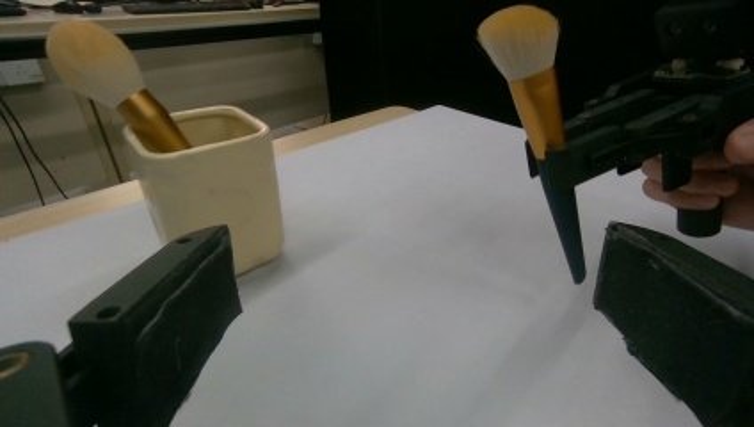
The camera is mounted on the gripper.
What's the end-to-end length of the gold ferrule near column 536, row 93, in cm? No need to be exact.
4 centimeters
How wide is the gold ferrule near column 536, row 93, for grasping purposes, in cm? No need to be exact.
2 centimeters
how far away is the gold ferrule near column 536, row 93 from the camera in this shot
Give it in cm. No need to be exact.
19 centimeters
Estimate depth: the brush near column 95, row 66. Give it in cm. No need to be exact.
23 centimeters
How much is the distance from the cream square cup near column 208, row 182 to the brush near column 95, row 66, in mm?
92 millimeters
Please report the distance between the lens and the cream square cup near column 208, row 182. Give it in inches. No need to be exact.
10 inches
